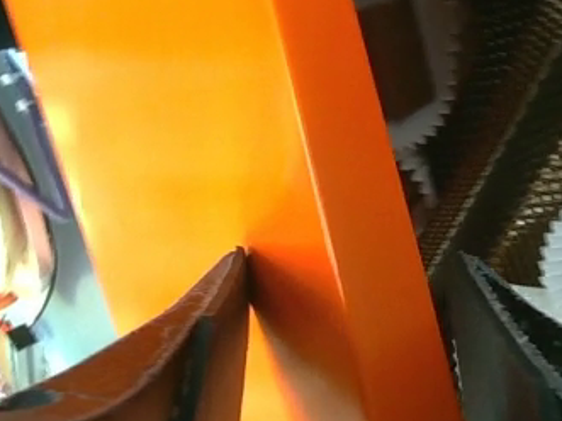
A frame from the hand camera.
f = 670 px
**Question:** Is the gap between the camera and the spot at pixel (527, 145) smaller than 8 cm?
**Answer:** no

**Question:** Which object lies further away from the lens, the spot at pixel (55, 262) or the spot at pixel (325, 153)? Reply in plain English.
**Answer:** That would be the spot at pixel (55, 262).

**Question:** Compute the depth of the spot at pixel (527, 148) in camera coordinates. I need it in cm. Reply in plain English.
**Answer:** 17.4 cm or so.

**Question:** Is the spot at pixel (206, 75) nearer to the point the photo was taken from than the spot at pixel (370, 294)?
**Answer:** no

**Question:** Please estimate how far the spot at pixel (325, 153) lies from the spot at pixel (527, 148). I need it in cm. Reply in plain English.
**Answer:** About 8.7 cm apart.

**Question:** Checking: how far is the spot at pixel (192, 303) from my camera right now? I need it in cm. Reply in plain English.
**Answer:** Approximately 11.7 cm.

